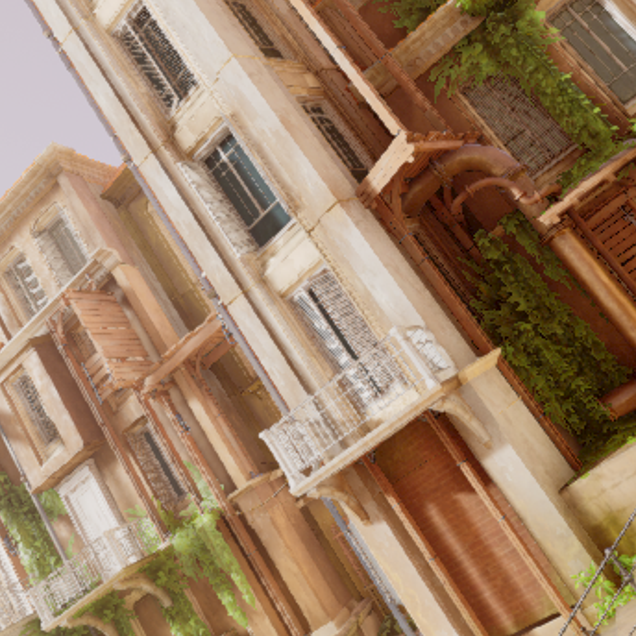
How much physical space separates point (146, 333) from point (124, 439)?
337 centimetres

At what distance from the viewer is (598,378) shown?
1086cm

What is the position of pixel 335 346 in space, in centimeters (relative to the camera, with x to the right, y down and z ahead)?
(36, 56, 1145)

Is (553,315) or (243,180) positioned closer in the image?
(553,315)

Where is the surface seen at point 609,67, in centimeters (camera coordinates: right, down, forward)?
(611, -524, 1213)

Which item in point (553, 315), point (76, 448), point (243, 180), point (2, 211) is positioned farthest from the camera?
point (2, 211)

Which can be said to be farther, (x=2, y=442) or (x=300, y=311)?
(x=2, y=442)

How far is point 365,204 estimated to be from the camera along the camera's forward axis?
1132 cm

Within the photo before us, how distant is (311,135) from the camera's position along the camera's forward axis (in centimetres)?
1184

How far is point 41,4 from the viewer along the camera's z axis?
14.6 metres

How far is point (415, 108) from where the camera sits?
1285 centimetres

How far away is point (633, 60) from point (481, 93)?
10.1 feet

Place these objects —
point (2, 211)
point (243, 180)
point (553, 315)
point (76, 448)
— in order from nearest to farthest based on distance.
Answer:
point (553, 315) → point (243, 180) → point (76, 448) → point (2, 211)

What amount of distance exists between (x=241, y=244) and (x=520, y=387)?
617 cm

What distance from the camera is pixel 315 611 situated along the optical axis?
15.4m

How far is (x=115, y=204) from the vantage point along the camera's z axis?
20.9 metres

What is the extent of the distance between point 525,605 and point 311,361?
572 centimetres

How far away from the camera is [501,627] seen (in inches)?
394

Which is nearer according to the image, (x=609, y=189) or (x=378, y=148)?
(x=609, y=189)

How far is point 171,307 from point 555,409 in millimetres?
12933

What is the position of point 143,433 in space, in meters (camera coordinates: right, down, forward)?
(-5.42, 3.62, 18.78)

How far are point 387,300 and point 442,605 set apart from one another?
5418 millimetres

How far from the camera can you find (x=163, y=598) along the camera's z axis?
17071 mm
